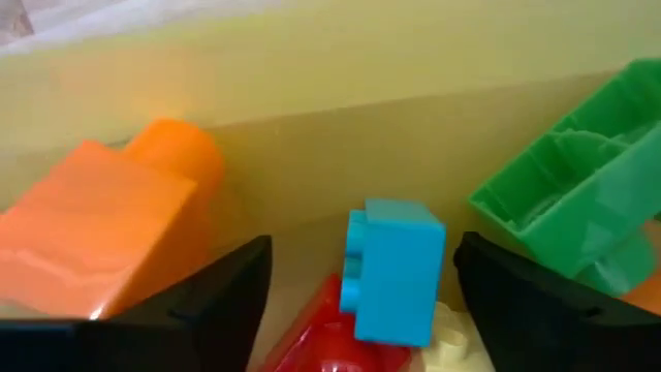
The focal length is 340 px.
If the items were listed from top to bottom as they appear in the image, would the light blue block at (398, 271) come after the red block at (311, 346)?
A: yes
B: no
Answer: B
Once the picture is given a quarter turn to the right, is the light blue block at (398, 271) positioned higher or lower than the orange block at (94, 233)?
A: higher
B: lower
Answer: B
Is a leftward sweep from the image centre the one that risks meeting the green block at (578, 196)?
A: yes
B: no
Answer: B
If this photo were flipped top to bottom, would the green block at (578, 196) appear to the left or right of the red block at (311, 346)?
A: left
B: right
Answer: B
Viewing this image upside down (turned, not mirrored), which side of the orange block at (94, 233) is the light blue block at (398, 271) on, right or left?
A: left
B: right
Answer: A
